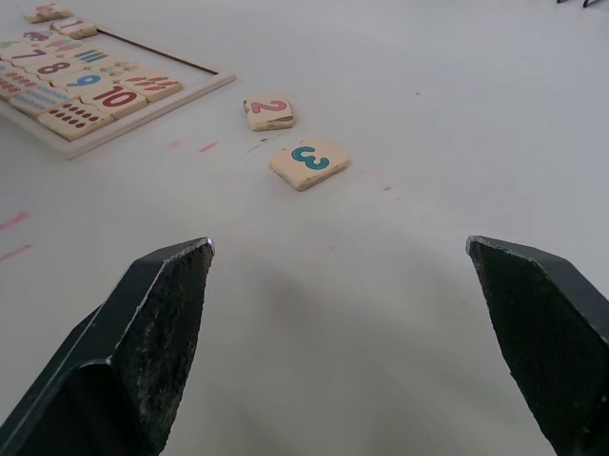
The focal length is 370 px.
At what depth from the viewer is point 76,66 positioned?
0.272 m

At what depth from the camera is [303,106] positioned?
0.241m

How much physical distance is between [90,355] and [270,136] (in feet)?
0.577

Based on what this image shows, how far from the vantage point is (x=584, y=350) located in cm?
6.1

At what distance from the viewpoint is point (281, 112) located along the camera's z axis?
0.224m

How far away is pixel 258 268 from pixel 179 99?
0.152 metres

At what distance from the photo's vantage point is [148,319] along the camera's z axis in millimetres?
65

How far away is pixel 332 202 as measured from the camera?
174 millimetres

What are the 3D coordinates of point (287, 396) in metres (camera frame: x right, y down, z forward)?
(-0.005, 0.048, 0.108)

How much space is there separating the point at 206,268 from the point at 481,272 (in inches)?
2.78

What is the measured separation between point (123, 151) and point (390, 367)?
0.572 feet

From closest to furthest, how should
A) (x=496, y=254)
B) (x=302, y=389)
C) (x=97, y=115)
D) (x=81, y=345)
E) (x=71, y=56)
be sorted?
(x=81, y=345) < (x=496, y=254) < (x=302, y=389) < (x=97, y=115) < (x=71, y=56)

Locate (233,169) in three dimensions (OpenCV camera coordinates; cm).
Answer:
(-3.6, -3.0, 19.2)

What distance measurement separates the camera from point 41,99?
0.233 metres

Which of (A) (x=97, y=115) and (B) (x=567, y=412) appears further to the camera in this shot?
(A) (x=97, y=115)

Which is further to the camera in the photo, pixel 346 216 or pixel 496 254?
pixel 346 216

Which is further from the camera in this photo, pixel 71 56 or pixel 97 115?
pixel 71 56

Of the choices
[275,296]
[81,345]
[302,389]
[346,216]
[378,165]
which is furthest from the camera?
[378,165]

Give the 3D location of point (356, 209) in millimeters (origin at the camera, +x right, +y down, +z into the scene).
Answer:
(24, -8, 170)

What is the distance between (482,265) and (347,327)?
0.050 meters

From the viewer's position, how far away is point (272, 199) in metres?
0.175

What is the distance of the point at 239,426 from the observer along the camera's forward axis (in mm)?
98

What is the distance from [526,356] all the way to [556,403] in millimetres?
10
